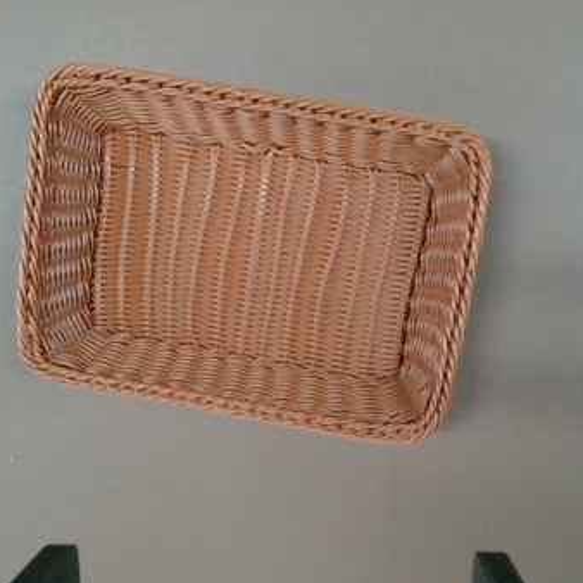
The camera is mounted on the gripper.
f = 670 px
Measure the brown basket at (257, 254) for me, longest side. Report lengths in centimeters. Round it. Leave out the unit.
34
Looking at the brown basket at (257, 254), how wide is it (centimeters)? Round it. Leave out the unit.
24
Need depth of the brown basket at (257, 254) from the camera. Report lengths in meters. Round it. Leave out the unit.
0.56
